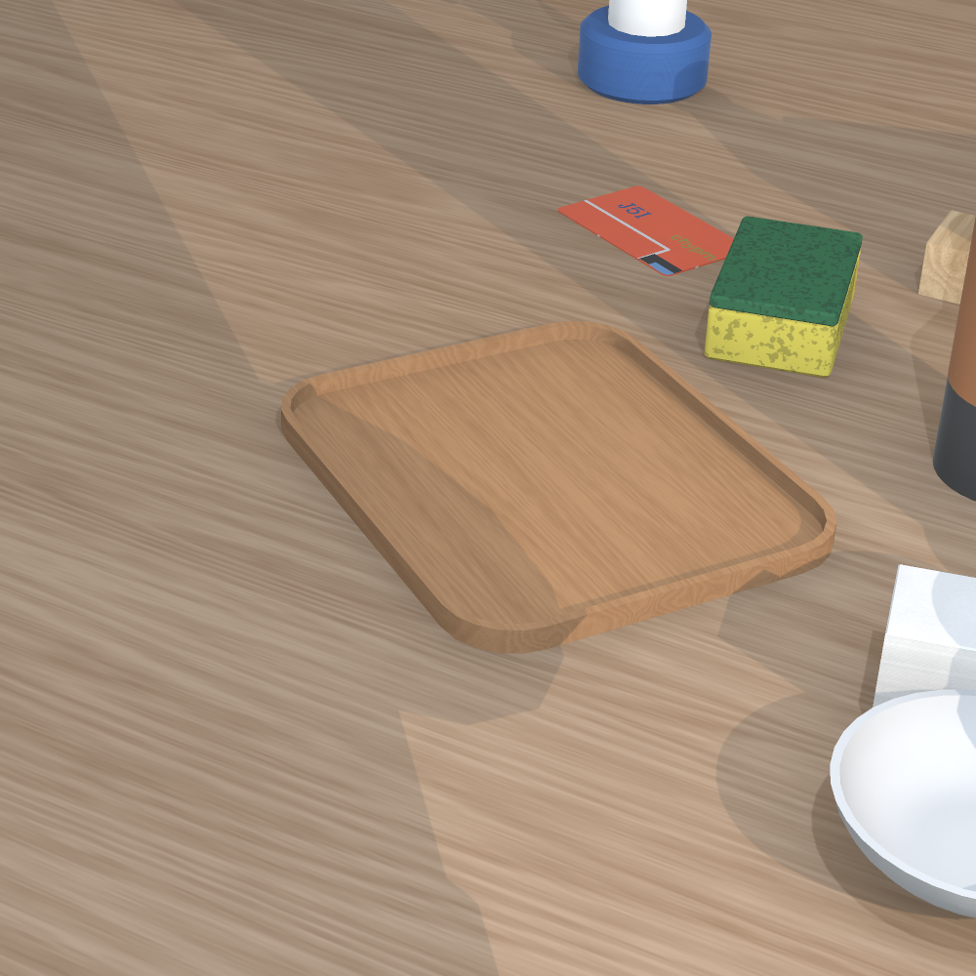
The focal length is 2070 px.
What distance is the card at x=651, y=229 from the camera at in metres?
1.010 metres
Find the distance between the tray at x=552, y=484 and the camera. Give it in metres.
0.809 metres
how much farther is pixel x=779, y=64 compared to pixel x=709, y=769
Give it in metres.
0.531 metres
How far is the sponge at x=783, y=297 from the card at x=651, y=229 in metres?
0.139 metres
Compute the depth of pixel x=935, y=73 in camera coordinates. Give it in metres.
1.201 metres
